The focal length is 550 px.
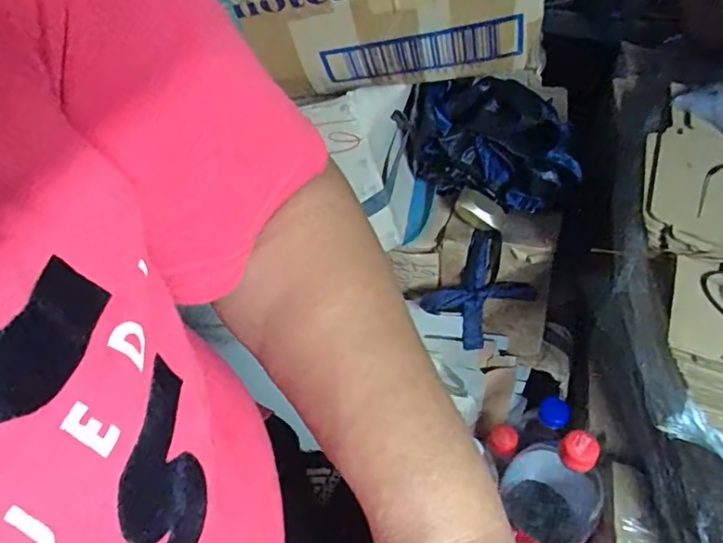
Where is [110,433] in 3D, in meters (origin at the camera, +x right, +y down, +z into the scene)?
(-0.060, 0.039, 0.136)

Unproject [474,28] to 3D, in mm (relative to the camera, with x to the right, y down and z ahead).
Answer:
(87, -186, 416)

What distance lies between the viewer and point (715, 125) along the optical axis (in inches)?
18.74

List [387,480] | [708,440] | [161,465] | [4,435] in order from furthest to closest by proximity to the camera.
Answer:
[708,440]
[387,480]
[161,465]
[4,435]

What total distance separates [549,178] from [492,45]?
0.493ft

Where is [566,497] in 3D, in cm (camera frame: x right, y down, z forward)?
(21.5, 23.7, 57.3)

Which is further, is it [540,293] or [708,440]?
[540,293]

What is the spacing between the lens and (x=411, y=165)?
58.3 cm

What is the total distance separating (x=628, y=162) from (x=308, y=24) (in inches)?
11.89

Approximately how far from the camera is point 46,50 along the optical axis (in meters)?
0.148

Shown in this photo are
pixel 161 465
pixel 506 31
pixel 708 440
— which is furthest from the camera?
pixel 506 31

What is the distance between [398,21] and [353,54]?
46 mm

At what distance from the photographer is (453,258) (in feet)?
1.754

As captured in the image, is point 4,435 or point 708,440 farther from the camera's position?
point 708,440

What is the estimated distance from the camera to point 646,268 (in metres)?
0.397

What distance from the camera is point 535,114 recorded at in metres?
0.485

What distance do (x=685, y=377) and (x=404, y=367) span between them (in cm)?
21.0

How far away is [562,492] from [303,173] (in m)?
0.480

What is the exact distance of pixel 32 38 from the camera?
0.469 ft

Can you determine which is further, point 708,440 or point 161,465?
point 708,440

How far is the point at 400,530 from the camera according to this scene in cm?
19.8

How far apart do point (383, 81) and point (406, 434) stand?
1.116 feet

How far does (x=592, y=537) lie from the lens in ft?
1.722
